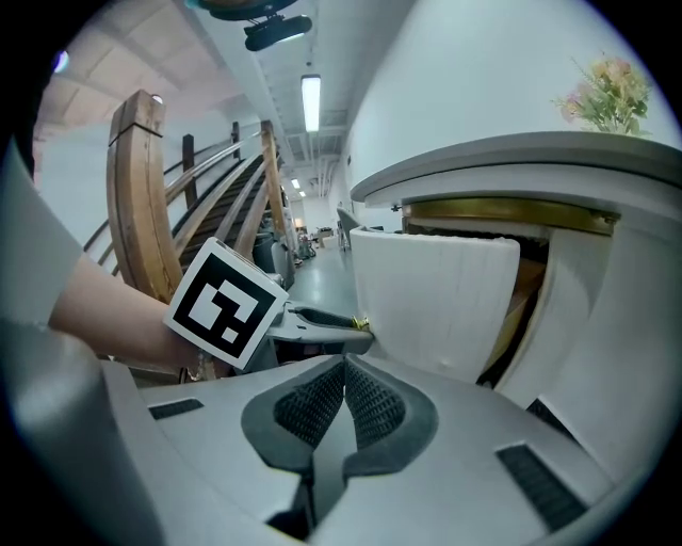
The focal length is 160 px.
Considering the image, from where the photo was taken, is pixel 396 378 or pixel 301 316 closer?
pixel 396 378

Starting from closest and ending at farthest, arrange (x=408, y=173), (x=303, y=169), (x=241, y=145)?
1. (x=408, y=173)
2. (x=241, y=145)
3. (x=303, y=169)

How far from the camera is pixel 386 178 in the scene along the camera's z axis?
0.140 meters

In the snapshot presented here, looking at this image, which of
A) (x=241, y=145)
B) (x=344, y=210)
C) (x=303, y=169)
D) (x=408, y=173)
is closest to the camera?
(x=408, y=173)

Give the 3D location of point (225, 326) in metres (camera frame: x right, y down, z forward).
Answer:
(-0.081, 0.036, 0.091)

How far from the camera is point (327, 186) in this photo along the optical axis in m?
3.969

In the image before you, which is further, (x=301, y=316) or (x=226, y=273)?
(x=301, y=316)

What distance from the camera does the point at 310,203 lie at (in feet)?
13.184

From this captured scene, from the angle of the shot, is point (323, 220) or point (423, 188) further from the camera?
point (323, 220)

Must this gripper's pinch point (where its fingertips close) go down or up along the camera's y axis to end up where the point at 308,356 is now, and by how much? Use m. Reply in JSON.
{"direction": "down", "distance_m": 0.026}

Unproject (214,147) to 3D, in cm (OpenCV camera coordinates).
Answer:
(-290.3, -279.4, 244.0)

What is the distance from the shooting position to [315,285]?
2058 millimetres

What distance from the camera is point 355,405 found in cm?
8.8

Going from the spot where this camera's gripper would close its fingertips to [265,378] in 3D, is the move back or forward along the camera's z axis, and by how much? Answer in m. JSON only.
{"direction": "back", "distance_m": 0.038}

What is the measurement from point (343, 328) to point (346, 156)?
354.9 centimetres

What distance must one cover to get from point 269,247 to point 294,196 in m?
2.865

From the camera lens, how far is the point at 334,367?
0.092 m

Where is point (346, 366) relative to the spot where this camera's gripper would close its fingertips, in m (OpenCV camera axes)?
(0.008, 0.008, -0.010)

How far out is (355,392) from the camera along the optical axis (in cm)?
8.9

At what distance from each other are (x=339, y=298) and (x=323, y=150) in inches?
140.41

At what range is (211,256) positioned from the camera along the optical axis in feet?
0.285

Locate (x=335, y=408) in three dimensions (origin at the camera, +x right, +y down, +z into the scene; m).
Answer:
(-0.007, 0.091, 0.089)

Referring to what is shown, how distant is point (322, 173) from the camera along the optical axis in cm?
376.8

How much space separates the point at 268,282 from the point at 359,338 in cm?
11.2

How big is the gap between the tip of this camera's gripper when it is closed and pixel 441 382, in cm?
6.9

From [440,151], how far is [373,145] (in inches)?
80.35

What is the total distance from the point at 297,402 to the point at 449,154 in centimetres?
16.3
